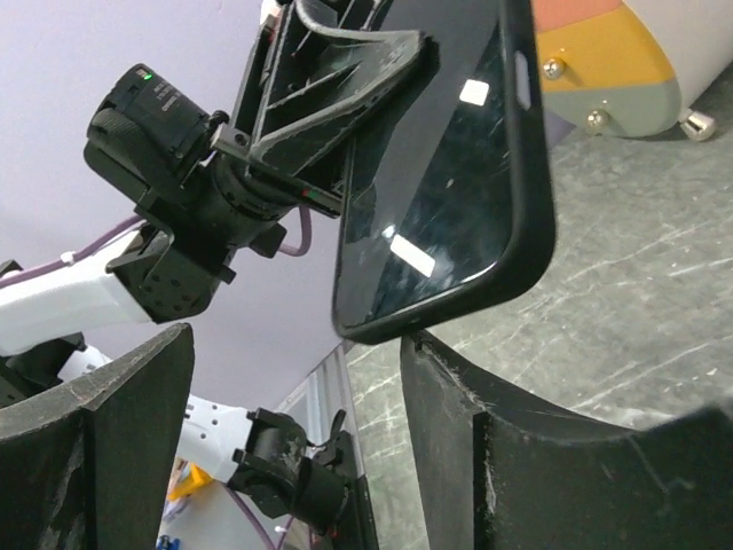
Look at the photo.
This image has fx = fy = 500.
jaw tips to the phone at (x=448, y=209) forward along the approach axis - 10 millimetres.
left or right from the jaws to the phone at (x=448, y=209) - Right.
